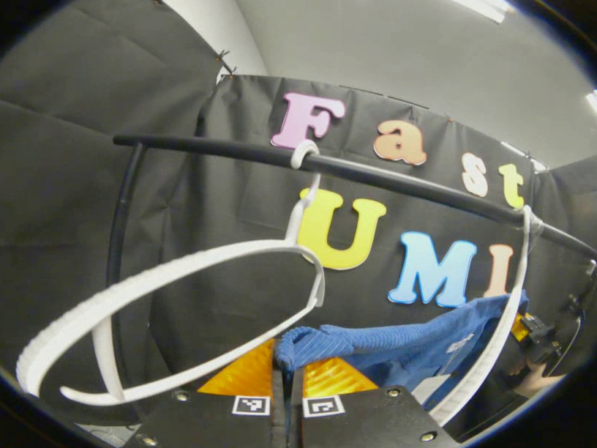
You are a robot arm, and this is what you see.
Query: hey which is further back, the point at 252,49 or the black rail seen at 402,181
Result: the point at 252,49
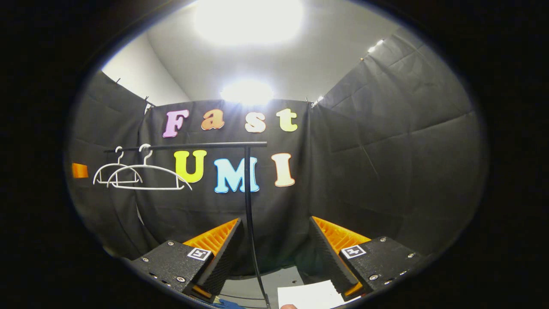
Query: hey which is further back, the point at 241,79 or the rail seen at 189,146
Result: the point at 241,79
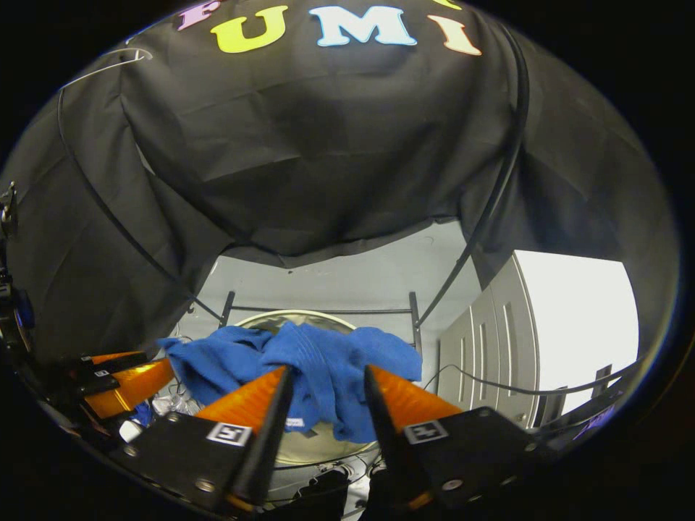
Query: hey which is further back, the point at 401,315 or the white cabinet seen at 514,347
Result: the point at 401,315
